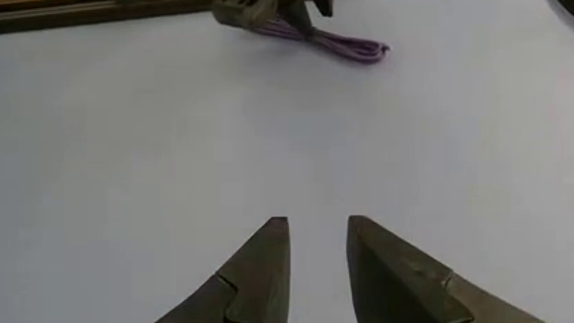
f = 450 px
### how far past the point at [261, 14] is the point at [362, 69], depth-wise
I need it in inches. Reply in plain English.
Compared with the point at [261, 14], the point at [362, 69] is farther from the lens by 2.7 in.

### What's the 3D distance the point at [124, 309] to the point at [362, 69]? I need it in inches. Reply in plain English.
The estimated distance from the point at [362, 69] to the point at [124, 309] is 11.6 in.

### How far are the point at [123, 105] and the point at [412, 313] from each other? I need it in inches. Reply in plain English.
The real-world distance between the point at [123, 105] and the point at [412, 313] is approximately 16.0 in.

